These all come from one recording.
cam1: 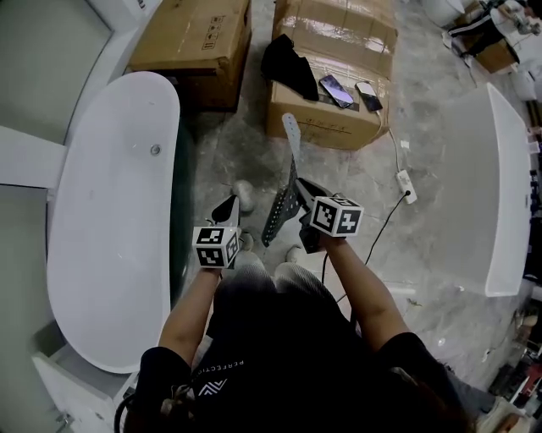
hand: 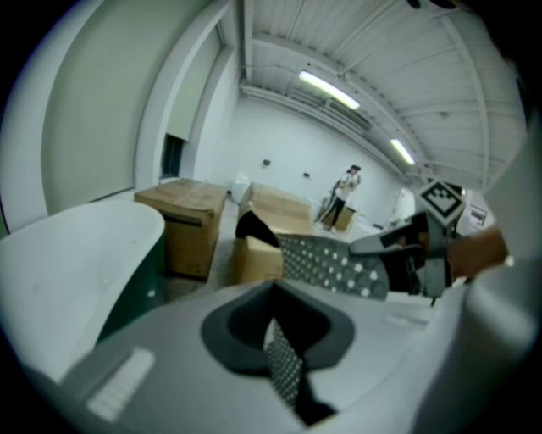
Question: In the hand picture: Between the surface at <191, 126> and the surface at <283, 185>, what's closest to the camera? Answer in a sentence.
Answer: The surface at <191, 126> is nearer.

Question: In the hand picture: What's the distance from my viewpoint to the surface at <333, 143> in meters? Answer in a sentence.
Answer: The surface at <333, 143> sits about 3.04 meters away.

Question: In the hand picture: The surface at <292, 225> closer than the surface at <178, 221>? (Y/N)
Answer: N

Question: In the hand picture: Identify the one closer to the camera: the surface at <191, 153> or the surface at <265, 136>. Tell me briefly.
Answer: Going with the surface at <191, 153>.

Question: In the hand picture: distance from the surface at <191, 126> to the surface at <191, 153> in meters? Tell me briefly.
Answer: approx 0.36 meters

